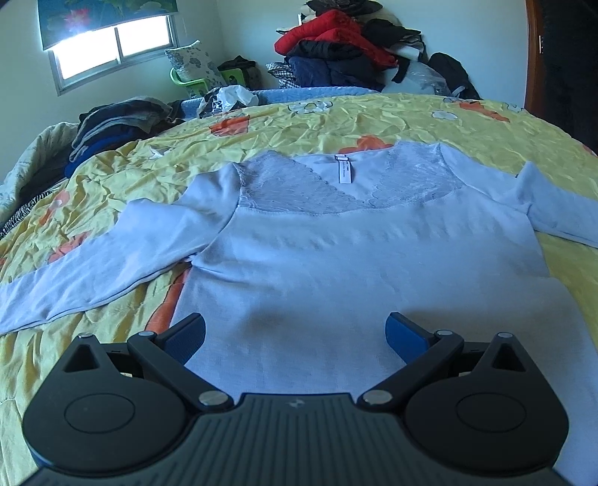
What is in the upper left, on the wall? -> It is a window with a covering over its upper part.
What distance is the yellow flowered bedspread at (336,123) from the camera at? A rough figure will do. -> approx. 45 centimeters
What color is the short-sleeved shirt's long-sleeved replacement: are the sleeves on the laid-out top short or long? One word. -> Long
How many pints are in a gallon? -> There are eight pints in a gallon.
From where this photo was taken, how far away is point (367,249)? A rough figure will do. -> approx. 20 centimeters
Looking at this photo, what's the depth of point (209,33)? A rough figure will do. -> approx. 197 centimeters
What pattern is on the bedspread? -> Red-orange flowers on yellow
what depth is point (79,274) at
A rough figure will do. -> approx. 23 centimeters
